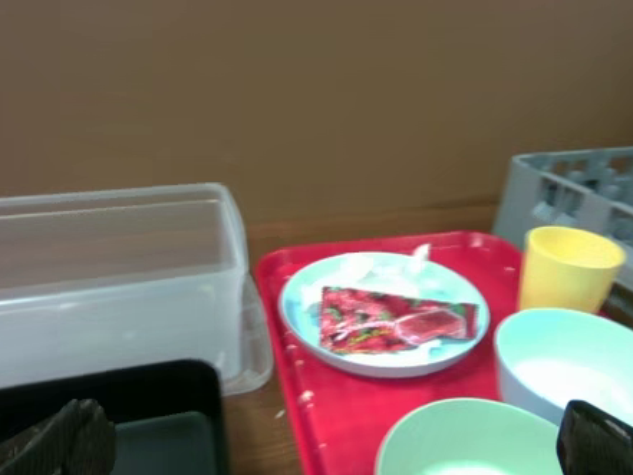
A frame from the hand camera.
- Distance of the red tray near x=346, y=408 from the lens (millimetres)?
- 334 mm
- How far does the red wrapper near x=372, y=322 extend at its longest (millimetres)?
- 130 mm
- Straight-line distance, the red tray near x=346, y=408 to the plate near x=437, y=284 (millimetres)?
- 183 mm
